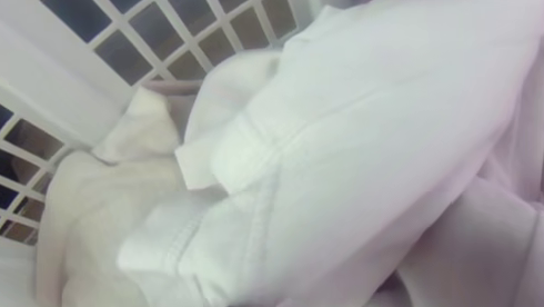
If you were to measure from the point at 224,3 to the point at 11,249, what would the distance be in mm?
199

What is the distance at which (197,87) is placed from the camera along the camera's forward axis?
208 millimetres

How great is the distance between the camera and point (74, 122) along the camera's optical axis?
18.0 centimetres

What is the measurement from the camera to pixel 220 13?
190 millimetres

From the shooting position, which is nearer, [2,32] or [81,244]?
[2,32]

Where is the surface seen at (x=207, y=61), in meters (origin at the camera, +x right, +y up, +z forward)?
(-0.035, 0.052, 0.207)

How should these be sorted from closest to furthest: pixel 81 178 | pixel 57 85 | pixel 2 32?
pixel 2 32 → pixel 57 85 → pixel 81 178

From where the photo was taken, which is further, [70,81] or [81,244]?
[81,244]

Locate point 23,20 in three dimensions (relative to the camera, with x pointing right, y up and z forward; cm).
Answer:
(-9.7, 5.8, 12.4)

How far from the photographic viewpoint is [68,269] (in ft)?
0.685

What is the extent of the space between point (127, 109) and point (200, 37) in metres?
0.054

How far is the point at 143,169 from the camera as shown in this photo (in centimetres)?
19.0

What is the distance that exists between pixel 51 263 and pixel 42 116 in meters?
0.106

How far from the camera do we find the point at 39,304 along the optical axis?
0.214 m

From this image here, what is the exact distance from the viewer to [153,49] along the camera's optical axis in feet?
0.596

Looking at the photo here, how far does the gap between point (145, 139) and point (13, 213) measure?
9.7 centimetres

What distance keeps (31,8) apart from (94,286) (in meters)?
0.159

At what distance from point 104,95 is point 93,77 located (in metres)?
0.014

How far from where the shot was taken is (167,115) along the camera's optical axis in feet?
0.625

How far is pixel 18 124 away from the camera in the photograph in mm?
158

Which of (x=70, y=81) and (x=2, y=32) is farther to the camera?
(x=70, y=81)

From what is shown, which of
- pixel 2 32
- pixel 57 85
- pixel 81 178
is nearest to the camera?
pixel 2 32

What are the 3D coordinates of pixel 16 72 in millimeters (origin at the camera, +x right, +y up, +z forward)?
(-109, 40, 137)
